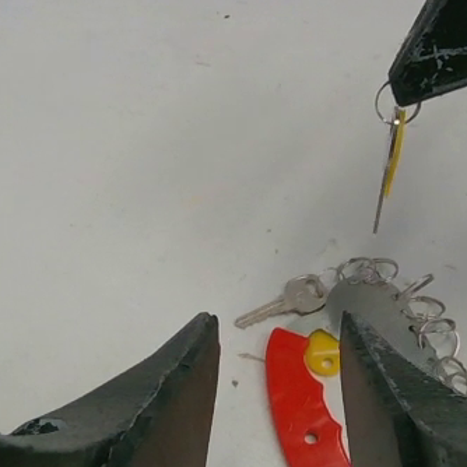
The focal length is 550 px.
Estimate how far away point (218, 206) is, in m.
0.35
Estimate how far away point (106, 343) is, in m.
0.29
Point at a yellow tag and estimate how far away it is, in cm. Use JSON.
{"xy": [323, 353], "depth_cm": 28.2}
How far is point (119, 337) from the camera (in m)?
0.29
